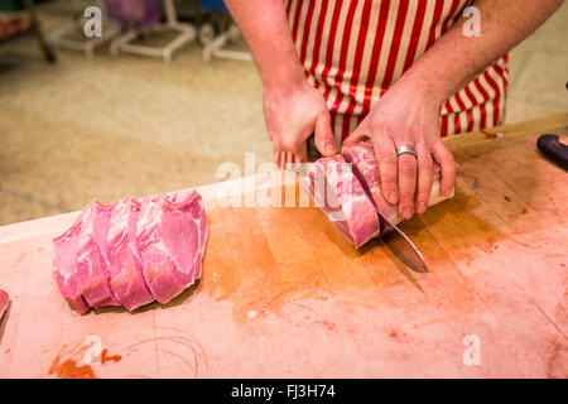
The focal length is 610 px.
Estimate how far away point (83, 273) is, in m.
0.596
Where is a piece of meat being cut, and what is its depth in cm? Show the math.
Position in the image: (351, 192)
Opposite edges: (302, 176), (447, 198)
Span in pixels = √((447 − 302)² + (198 − 176)²) = 147 px
True span ≈ 15.7 cm
Depth = focal length × true span / span in pixels = 610 × 15.7 / 147 = 65.1 cm
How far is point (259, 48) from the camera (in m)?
0.700
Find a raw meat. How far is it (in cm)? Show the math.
Position in the image: (131, 251)
Opposite edges: (56, 279), (206, 224)
Span in pixels = √((206 − 56)² + (279 − 224)²) = 160 px
True span ≈ 16.3 cm
Depth = focal length × true span / span in pixels = 610 × 16.3 / 160 = 62.1 cm
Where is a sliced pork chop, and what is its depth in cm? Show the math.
Position in the image: (126, 256)
Opposite edges: (121, 200), (130, 311)
Span in pixels = √((130 − 121)² + (311 − 200)²) = 111 px
True span ≈ 11.2 cm
Depth = focal length × true span / span in pixels = 610 × 11.2 / 111 = 61.5 cm
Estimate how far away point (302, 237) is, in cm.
67.0
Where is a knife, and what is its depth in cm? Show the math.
Position in the image: (386, 226)
Opposite edges: (309, 136), (426, 272)
Span in pixels = √((426 − 309)² + (272 − 136)²) = 179 px
True span ≈ 18.6 cm
Depth = focal length × true span / span in pixels = 610 × 18.6 / 179 = 63.4 cm
